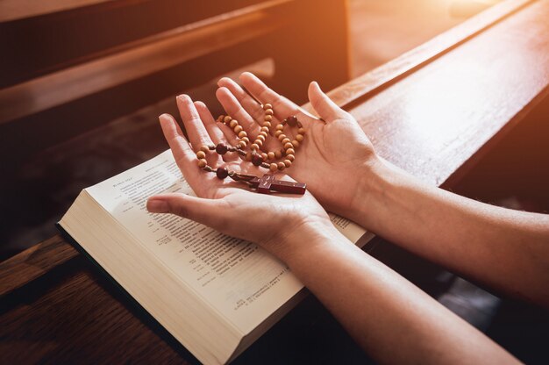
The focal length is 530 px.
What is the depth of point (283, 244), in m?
0.378
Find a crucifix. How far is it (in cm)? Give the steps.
Location: (276, 185)
Edges: (248, 182), (305, 189)
Span in pixels = √((305 - 248)² + (189 - 182)²) = 57 px
Actual span ≈ 4.5 cm
Distance from the camera = focal length · actual span / span in pixels = 530 · 4.5 / 57 = 41.8 cm
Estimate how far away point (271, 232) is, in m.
0.380
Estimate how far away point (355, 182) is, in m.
0.432
